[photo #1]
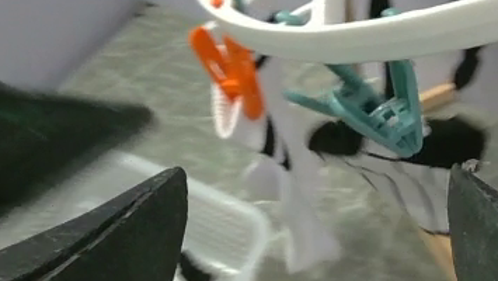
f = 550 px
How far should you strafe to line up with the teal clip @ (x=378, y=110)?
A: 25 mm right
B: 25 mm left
A
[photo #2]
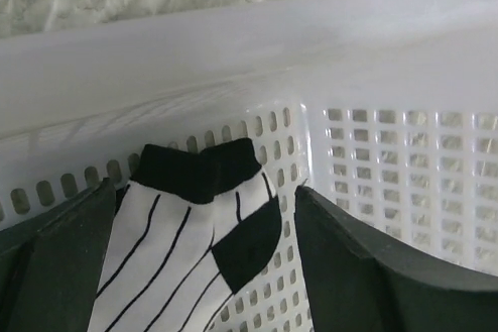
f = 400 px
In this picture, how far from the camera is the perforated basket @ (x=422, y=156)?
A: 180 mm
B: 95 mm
A
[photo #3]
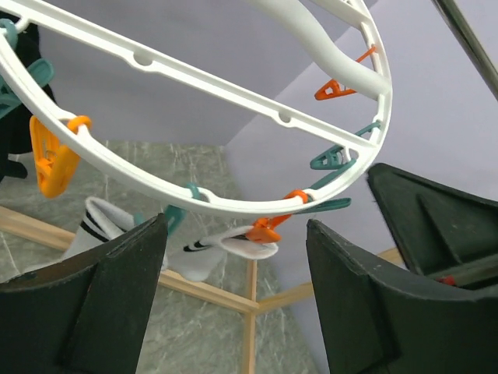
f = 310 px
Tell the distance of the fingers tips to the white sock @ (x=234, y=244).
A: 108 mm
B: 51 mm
A
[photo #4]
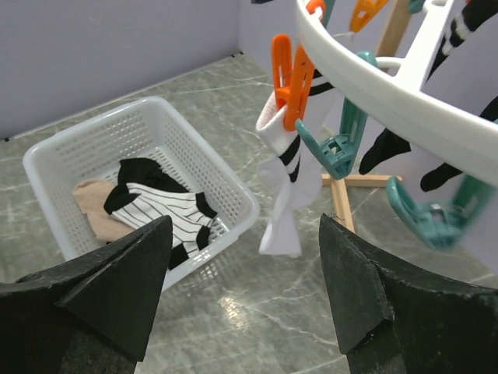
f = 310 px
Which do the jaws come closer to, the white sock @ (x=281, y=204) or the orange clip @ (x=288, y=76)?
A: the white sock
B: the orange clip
B
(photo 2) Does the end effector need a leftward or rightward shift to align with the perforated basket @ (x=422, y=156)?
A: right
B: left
A
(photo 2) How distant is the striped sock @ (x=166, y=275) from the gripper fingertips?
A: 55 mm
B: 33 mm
A
